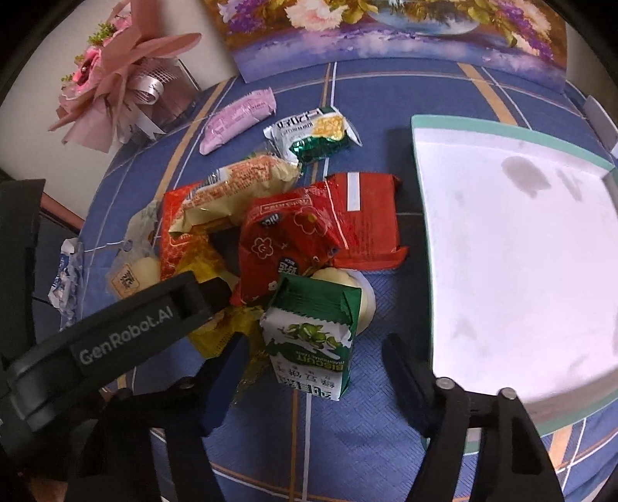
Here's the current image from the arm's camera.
How much distance separates the camera from the green-and-white biscuit pack at <309, 344>? Answer: Its depth is about 10.0 cm.
How far does the surface at <311, 82> lie from the point of view of this shot? Answer: 24.8 cm, roughly.
How far is the green-and-white biscuit pack at <309, 344> to the surface at <387, 199>? Answer: My estimate is 9.8 cm.
How far back from the lens is the surface at <387, 199>? Answer: That's 13.8 cm.
Estimate how far from the lens the surface at <308, 69> is. Answer: About 26.7 cm.
Are the camera and the surface at <163, 253> separated by more than 27 cm? (Y/N) Answer: N
What's the camera depth reading for the surface at <344, 72>? Answer: Estimated at 23.9 cm.
